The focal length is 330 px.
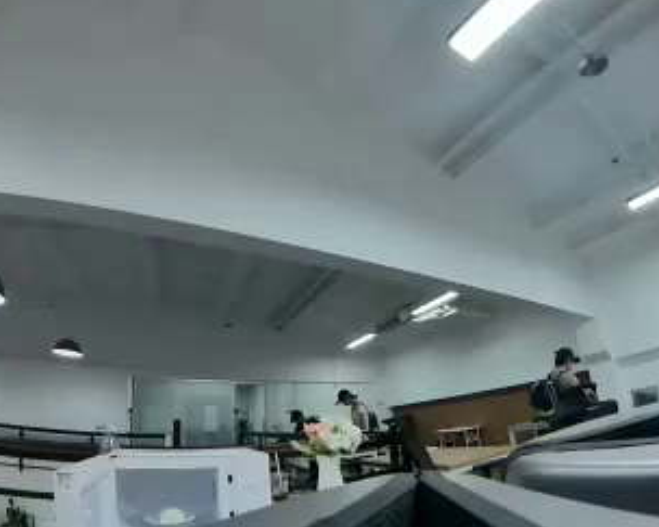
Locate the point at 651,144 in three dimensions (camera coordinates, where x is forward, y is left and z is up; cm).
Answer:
(213.6, -294.7, 128.5)

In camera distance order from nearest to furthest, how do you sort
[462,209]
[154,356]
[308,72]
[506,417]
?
[308,72]
[462,209]
[506,417]
[154,356]

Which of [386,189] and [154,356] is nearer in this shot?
[386,189]

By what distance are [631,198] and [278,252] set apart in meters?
3.469

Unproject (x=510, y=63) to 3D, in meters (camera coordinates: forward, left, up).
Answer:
(2.334, -1.437, 1.767)

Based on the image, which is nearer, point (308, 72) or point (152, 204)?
point (152, 204)

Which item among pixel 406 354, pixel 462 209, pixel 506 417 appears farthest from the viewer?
pixel 406 354

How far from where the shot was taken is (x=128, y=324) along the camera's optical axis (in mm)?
5850

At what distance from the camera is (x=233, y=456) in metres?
0.845

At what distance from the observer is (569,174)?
124.97 inches

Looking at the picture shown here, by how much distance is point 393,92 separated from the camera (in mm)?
2784

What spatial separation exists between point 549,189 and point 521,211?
449 mm

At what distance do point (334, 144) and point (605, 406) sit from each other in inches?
108.33

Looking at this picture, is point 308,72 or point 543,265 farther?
point 543,265

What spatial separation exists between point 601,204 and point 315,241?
385.0 cm

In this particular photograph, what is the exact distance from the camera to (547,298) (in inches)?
127.68

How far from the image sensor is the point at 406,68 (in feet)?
8.451

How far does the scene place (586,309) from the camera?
3.610 metres

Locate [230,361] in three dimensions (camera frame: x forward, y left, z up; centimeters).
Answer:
(630.6, 197.8, -186.3)

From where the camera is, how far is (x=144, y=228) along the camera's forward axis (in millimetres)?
1912

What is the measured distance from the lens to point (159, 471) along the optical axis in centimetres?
84.7

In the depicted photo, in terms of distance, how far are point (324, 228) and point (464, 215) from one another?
161.3 centimetres

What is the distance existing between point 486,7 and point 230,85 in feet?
6.228
